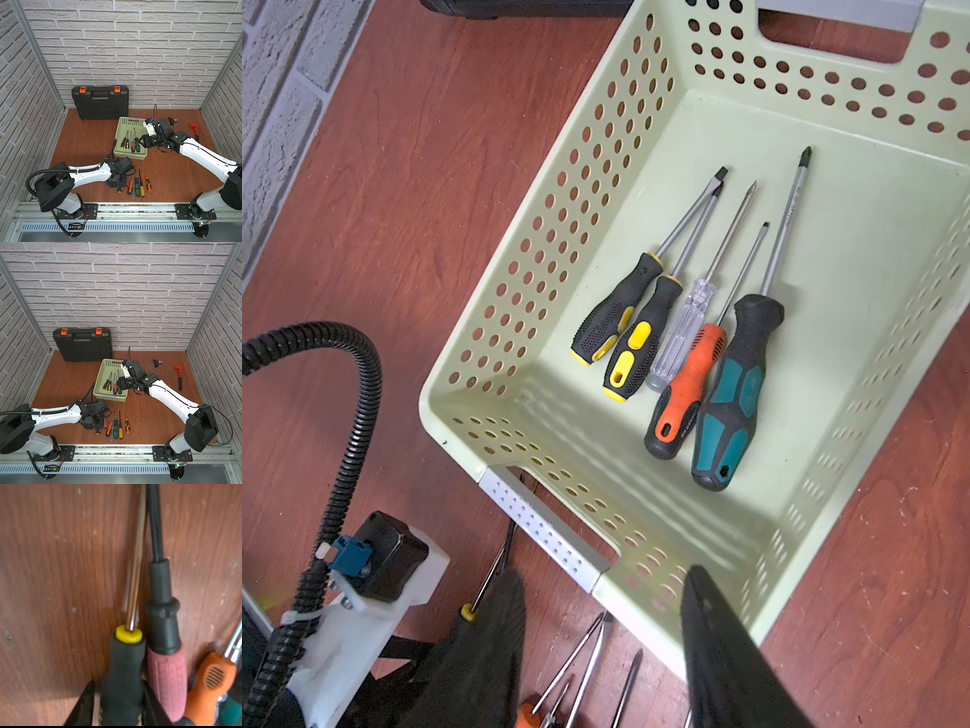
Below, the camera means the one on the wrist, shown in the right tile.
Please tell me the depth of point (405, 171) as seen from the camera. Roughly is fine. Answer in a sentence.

In camera coordinates, point (405, 171) has a depth of 425 millimeters.

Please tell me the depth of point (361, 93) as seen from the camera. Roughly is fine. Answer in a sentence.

In camera coordinates, point (361, 93) has a depth of 471 millimeters.

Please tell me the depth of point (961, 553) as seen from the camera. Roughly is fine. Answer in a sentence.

In camera coordinates, point (961, 553) has a depth of 207 millimeters.

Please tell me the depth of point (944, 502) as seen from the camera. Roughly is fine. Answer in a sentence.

In camera coordinates, point (944, 502) has a depth of 213 millimeters.

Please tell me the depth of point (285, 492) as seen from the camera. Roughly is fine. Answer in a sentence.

In camera coordinates, point (285, 492) has a depth of 406 millimeters.

